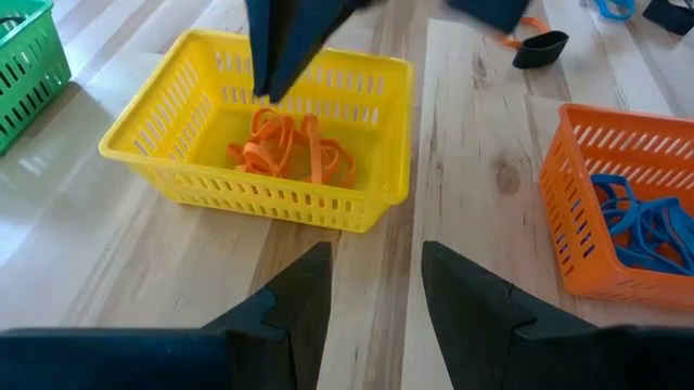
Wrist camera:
What's the z-distance of the green basket seen at <35, 69> from the camera? No need to be exact. Answer in a sentence.
The green basket seen at <35, 69> is at a depth of 24cm.
In the wrist image, what vertical offset does the yellow basket seen at <187, 115> have from the end effector's pointing axis? No need to be exact. Answer in a sentence.
In end-effector coordinates, the vertical delta from the gripper's pointing axis to the yellow basket seen at <187, 115> is 3cm up.
Before grasping the orange scrap seen at <264, 155>, what lateral and vertical alignment move is needed? No need to be exact. Answer in a sentence.
The horizontal and vertical correction to target the orange scrap seen at <264, 155> is 6cm to the left and 1cm up.
Should the jaws be shifted right to match up with the green basket seen at <35, 69>?
no
How far are the gripper fingertips from the orange basket seen at <632, 145>? No need to be exact. Answer in a sentence.
The gap between the jaw tips and the orange basket seen at <632, 145> is about 22cm.
How much approach distance remains between the fingertips and the orange scrap seen at <264, 155>? No need to be exact. Answer in a sentence.
The forward distance from the fingertips along the approach axis to the orange scrap seen at <264, 155> is 11cm.
Relative to my fingertips, how far to the side is the yellow basket seen at <187, 115>? No need to be exact. Answer in a sentence.
The sideways correction needed to align the end effector with the yellow basket seen at <187, 115> is 12cm to the left.
